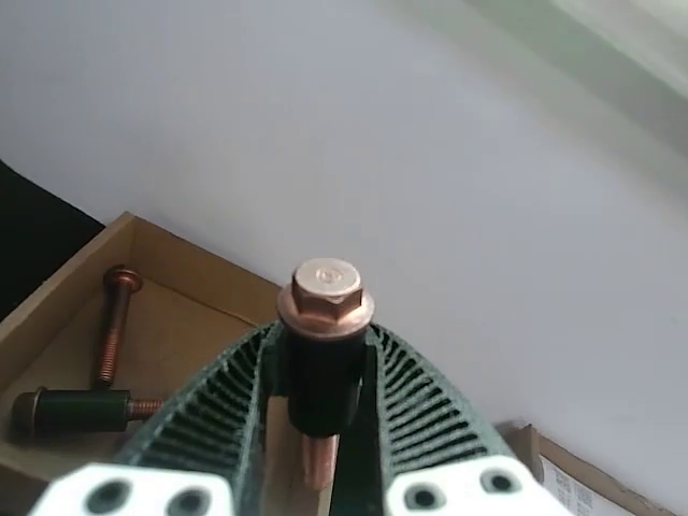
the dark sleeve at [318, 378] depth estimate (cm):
12
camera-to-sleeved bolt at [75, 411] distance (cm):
24
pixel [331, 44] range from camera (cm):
25
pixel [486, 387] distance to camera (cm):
33
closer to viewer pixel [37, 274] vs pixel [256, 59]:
pixel [256, 59]
